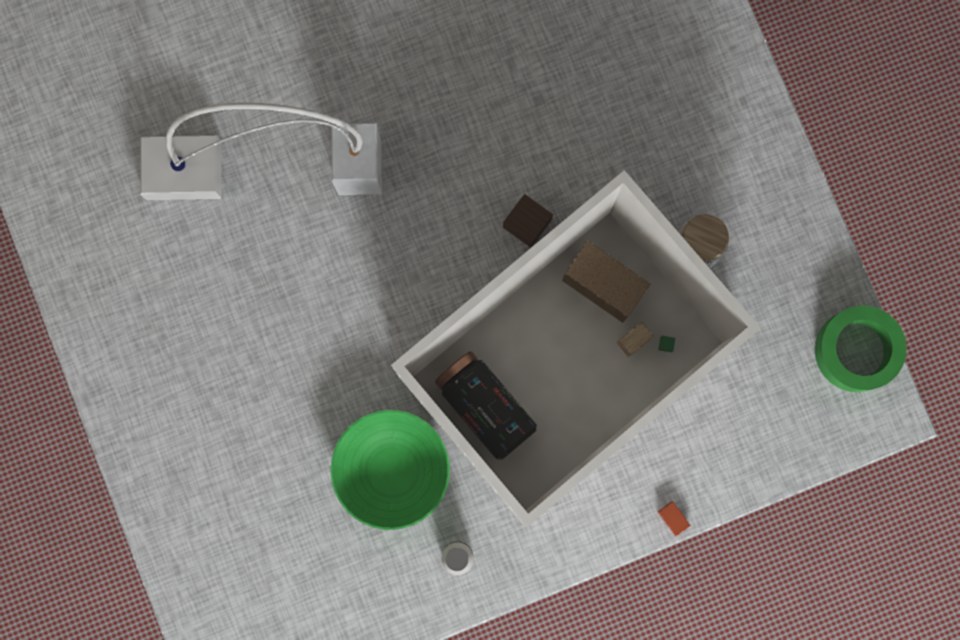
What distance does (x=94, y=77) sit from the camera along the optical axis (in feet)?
7.418

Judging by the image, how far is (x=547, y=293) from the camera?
7.301ft

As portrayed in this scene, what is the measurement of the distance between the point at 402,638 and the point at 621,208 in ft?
2.126

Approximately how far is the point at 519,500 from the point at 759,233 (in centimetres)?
49.6

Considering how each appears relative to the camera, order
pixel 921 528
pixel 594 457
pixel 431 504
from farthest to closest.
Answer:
pixel 921 528 → pixel 431 504 → pixel 594 457

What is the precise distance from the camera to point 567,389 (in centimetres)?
221.1

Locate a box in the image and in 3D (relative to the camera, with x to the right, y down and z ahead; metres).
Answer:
(605, 281), at (0.167, -0.051, 2.151)

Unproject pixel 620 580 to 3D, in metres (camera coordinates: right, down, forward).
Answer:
(0.245, 0.454, 2.816)

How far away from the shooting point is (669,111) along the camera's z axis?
2.256m

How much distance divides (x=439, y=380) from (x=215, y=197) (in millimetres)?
406

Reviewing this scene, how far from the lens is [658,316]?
2.222 m

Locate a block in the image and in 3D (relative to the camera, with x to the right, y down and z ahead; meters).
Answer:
(527, 220), at (0.064, -0.135, 2.190)

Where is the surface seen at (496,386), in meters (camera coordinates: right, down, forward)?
(0.022, 0.089, 2.151)

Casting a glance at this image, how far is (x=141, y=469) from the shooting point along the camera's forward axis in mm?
2203

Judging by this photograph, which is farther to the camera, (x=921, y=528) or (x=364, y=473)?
(x=921, y=528)

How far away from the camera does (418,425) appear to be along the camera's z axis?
85.50 inches

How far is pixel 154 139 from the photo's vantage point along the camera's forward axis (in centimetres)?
220.4

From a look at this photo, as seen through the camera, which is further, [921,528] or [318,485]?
[921,528]

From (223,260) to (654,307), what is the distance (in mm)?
598
